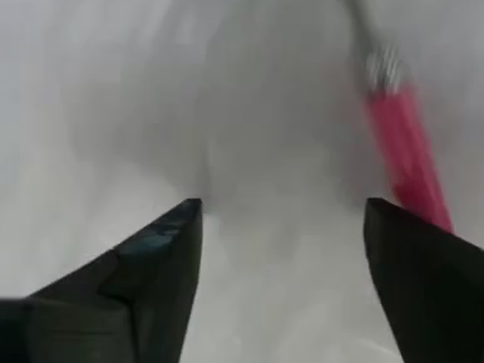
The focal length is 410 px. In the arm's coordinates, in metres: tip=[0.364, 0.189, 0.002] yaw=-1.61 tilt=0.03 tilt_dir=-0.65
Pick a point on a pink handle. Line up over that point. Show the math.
Pink handle: pixel (398, 128)
Spot straight below the gripper: (281, 223)
Error right in the image ≈ 0.025 m
Error up in the image ≈ 0.029 m
Image right, in the arm's axes = (cos(yaw), sin(yaw)) = (cos(-1.61), sin(-1.61)) = (-0.039, -0.999)
Image up, in the arm's axes = (-sin(yaw), cos(yaw)) = (0.999, -0.039)
Move = error right × image right + error up × image up = 0.025 × (-0.039, -0.999) + 0.029 × (0.999, -0.039) = (0.028, -0.026) m
Target = tip + move = (0.364, 0.189) + (0.028, -0.026) = (0.392, 0.163) m
Distance to move = √(0.028² + (-0.026)²) = 0.038 m
Lined up already (within 0.02 m)? 0.038 ≥ 0.02, so no
